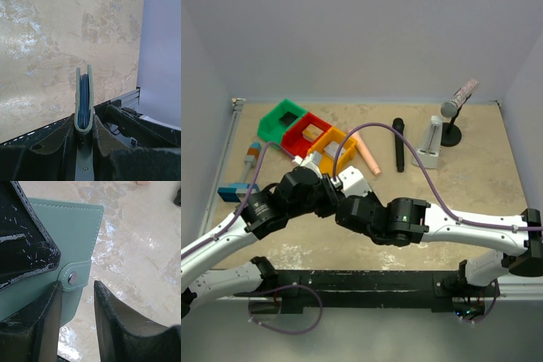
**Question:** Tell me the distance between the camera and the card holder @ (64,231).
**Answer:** The card holder @ (64,231) sits 0.134 m from the camera.

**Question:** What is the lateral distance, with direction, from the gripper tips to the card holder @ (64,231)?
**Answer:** To line the gripper up with the card holder @ (64,231), it needs to move 0.008 m to the left.

